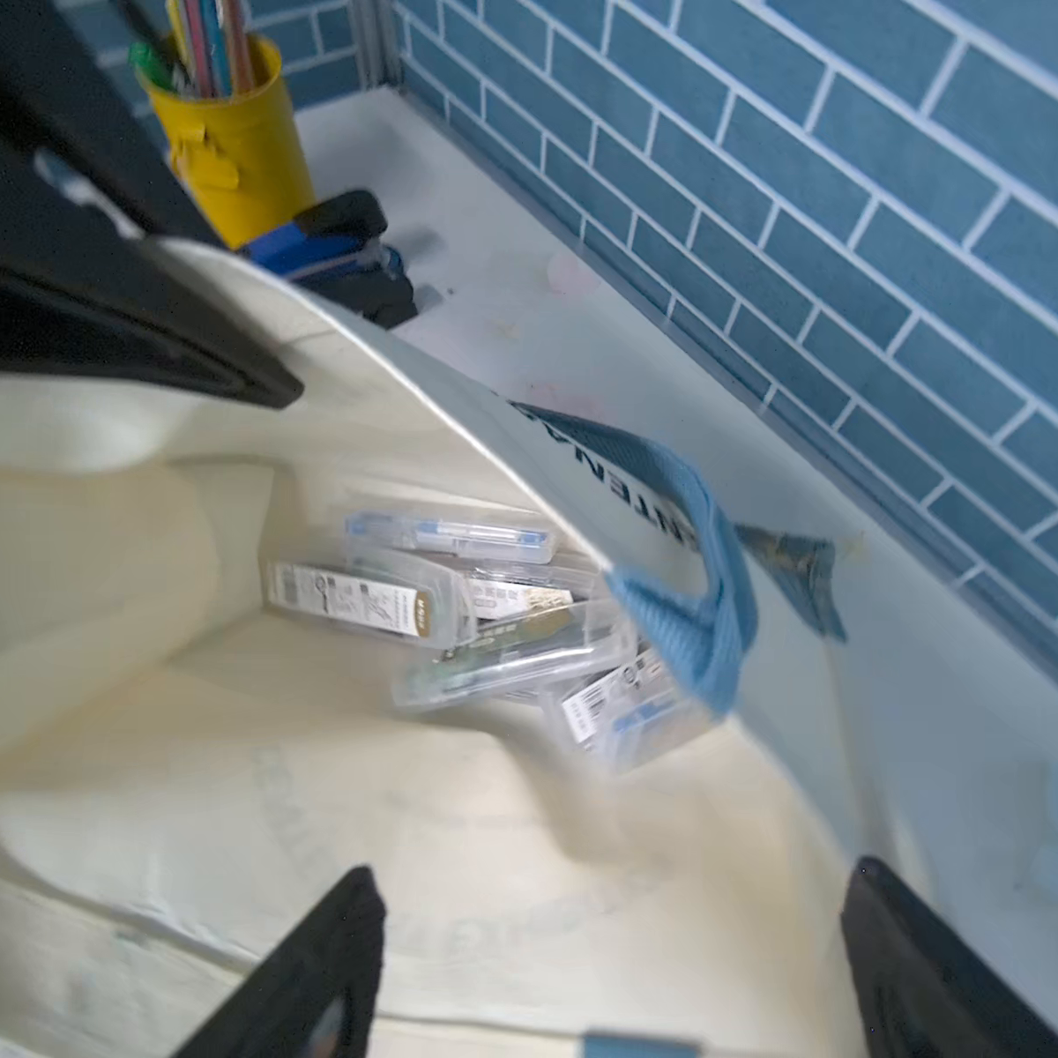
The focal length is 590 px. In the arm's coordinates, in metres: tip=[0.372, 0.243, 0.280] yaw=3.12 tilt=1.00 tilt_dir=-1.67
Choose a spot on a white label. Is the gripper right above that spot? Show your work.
White label: pixel (322, 592)
Going straight down, the gripper lands at: (542, 908)
Error right in the image ~ -0.129 m
Error up in the image ~ 0.136 m
Image right, in the arm's axes = (cos(yaw), sin(yaw)) = (cos(3.12), sin(3.12)) = (-1.000, 0.022)
Image up, in the arm's axes = (-sin(yaw), cos(yaw)) = (-0.022, -1.000)
Move = error right * image right + error up * image up = -0.129 * (-1.000, 0.022) + 0.136 * (-0.022, -1.000) = (0.126, -0.139) m
New position = tip + move = (0.372, 0.243) + (0.126, -0.139) = (0.498, 0.104) m
Length of the move = sqrt(0.126**2 + (-0.139)**2) = 0.188 m
Lined up (within 0.02 m)? 0.188 >= 0.02, so no
